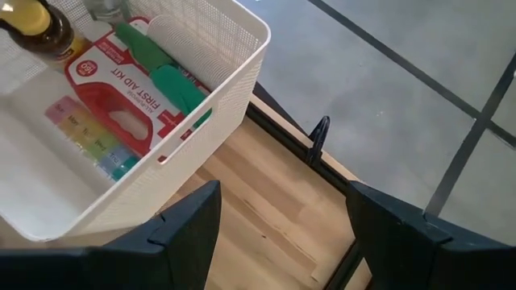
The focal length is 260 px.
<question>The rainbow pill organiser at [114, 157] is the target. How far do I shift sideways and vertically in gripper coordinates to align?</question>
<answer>Left: 25 centimetres; down: 11 centimetres.</answer>
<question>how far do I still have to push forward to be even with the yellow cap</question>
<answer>28 centimetres.</answer>
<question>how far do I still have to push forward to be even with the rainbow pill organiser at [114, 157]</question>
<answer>29 centimetres.</answer>
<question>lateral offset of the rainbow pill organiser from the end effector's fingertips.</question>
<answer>Left: 25 centimetres.</answer>
